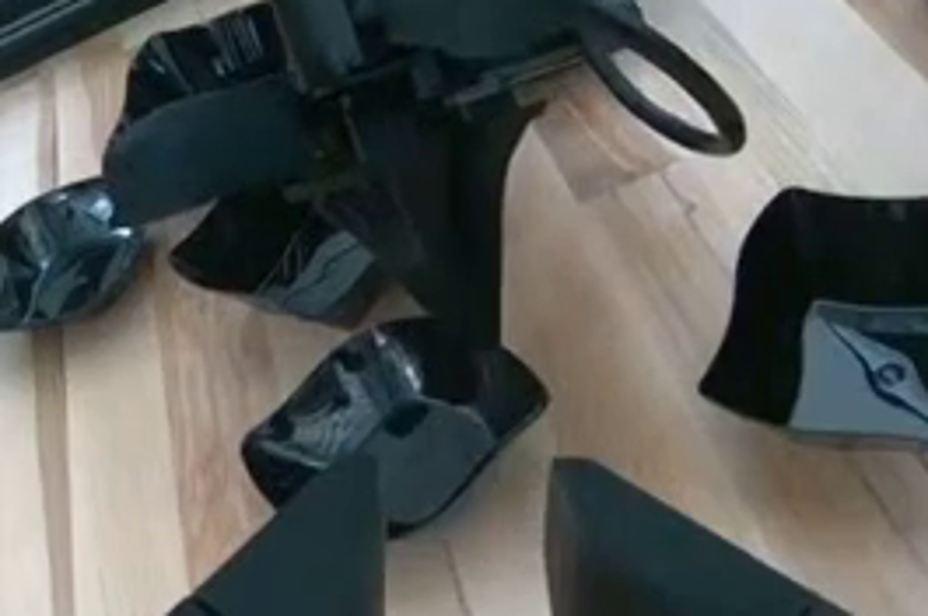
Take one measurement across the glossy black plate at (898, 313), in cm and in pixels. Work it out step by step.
Actual size ≈ 7.2 cm
Edges: (877, 437), (906, 201)
Size in pixels = √((906 − 877)² + (437 − 201)²) = 238 px
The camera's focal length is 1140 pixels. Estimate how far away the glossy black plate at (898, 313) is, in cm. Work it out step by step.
Distance = focal length × actual size ÷ size in pixels = 1140 × 7.2 ÷ 238 = 34.5 cm
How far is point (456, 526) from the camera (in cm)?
36.4
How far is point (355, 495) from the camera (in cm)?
9.6
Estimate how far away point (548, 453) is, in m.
0.37
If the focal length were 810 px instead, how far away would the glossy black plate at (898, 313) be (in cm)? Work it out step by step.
Distance = focal length × actual size ÷ size in pixels = 810 × 7.2 ÷ 238 = 24.5 cm
